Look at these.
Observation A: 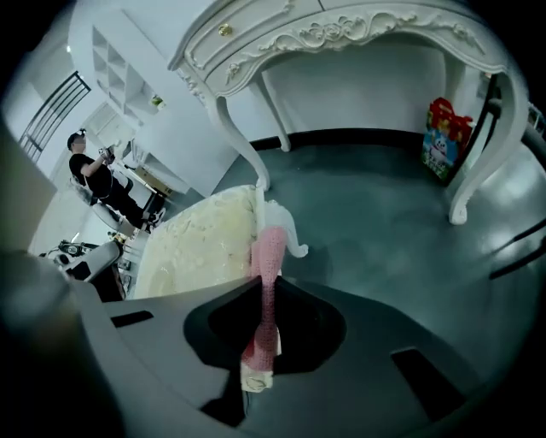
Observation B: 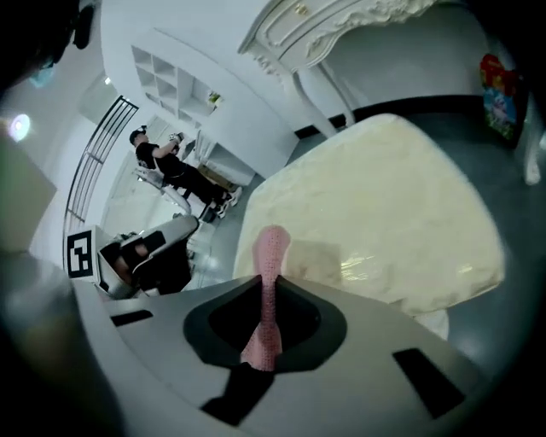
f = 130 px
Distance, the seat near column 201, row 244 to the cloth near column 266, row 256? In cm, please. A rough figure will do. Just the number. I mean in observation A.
9
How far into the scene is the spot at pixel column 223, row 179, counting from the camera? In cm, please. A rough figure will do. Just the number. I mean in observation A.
112
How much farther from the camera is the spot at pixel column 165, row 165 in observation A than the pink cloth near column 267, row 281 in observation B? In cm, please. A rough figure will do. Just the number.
65
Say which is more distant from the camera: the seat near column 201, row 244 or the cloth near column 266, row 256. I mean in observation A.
seat
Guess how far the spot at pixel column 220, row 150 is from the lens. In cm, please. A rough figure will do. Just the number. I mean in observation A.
107
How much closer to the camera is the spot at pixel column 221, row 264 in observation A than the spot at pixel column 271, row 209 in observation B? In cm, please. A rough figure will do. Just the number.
9
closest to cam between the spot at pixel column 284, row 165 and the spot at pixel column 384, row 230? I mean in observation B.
spot at pixel column 384, row 230
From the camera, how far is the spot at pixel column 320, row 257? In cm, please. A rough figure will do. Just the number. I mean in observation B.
11
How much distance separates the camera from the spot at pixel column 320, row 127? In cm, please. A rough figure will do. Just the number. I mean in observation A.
68
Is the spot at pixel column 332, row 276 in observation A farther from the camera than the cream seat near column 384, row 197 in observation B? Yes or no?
Yes.
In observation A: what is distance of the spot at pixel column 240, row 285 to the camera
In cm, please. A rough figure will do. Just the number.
8
